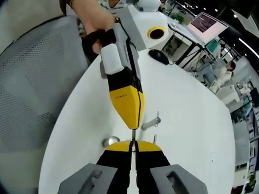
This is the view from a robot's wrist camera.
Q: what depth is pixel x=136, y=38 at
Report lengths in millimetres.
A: 135
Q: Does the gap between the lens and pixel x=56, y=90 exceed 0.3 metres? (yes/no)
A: no
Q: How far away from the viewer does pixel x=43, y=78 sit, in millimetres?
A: 160
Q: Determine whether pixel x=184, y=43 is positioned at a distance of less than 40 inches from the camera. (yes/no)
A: no
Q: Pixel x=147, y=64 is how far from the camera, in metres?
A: 0.40
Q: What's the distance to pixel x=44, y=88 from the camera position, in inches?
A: 7
